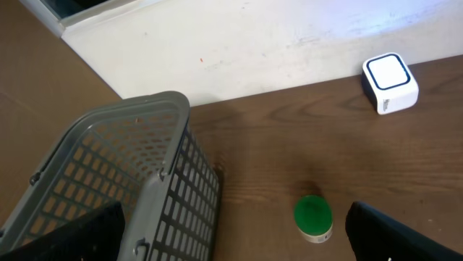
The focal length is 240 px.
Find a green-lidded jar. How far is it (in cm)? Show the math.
Pixel: (312, 210)
Endpoints: (294, 218), (332, 218)
Size in the image = 332 - 294 = 38 px
True size: about 6.4 cm
Distance = focal length * true size / size in the image = 240 * 6.4 / 38 = 40.4 cm
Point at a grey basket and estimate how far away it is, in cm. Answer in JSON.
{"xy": [126, 158], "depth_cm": 57.9}
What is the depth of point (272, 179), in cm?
56.5
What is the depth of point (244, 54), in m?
0.645
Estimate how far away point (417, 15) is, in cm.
52.0
